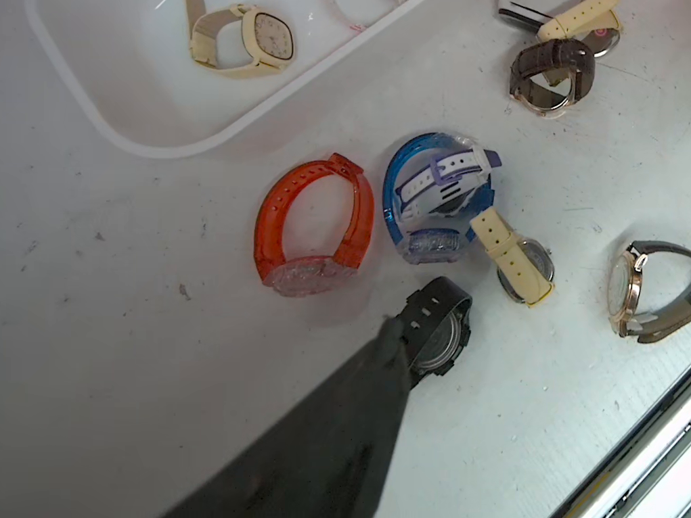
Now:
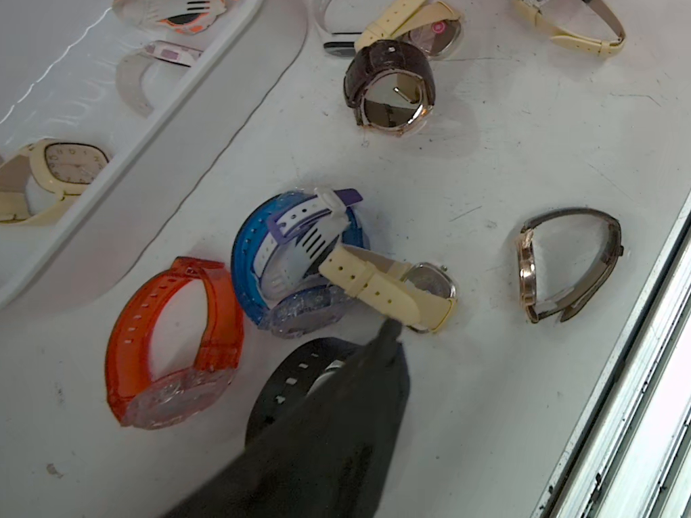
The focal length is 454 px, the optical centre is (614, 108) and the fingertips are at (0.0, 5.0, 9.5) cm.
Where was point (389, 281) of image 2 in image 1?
[521, 255]
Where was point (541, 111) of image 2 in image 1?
[667, 142]
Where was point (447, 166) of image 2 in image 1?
[573, 159]
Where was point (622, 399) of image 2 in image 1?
[667, 431]
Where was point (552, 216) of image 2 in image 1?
[663, 248]
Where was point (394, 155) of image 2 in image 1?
[530, 132]
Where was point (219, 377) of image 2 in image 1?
[344, 273]
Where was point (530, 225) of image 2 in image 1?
[644, 250]
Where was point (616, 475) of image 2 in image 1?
[646, 494]
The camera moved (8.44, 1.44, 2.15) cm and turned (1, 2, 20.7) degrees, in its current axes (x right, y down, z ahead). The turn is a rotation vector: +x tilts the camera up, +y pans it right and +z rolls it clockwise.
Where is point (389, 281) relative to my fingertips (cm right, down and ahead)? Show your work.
Match in image 1: (521, 255)
Lens distortion: small
With the camera's turn undone = (521, 255) rotated by (-1, -2, -20.7) degrees = (564, 291)
Disparity in x = 564 - 389 = 175 px
Pixels from centre = 564 - 614 = -50 px
Depth = (focal length × move right - pixels from centre × move ahead) / disparity = (454 × 8.44 - (-50) × 2.15) / 175 = (3831.76 - (-107.5)) / 175 = 3939.26 / 175 = 22.5 cm
Right of the camera ≈ -11.2 cm
Down from the camera ≈ 8.0 cm
Offset = (right, down, depth) - fingertips = (-11.2, 8.0, 22.5) - (0.0, 5.0, 9.5) = (-11.2, 3.0, 13.0) cm
Is that point where the fingertips would close? no
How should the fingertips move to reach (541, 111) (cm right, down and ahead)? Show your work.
Match in image 1: (667, 142)
Lens distortion: small
With the camera's turn undone = (667, 142) rotated by (-1, -2, -20.7) degrees = (661, 132)
Disparity in x = 661 - 541 = 120 px
Pixels from centre = 661 - 614 = 47 px
Depth = (focal length × move right - pixels from centre × move ahead) / disparity = (454 × 8.44 - 47 × 2.15) / 120 = (3831.76 - 101.05) / 120 = 3730.71 / 120 = 31.1 cm
Right of the camera = (x - centre x) × depth / focal length = (541 - 614) × 31.1 / 454 = -5.0 cm
Down from the camera = (y - centre y) × depth / focal length = (111 - 108) × 31.1 / 454 = 0.2 cm
Offset = (right, down, depth) - fingertips = (-5.0, 0.2, 31.1) - (0.0, 5.0, 9.5) = (-5.0, -4.8, 21.6) cm
Is that point where the fingertips would close? no
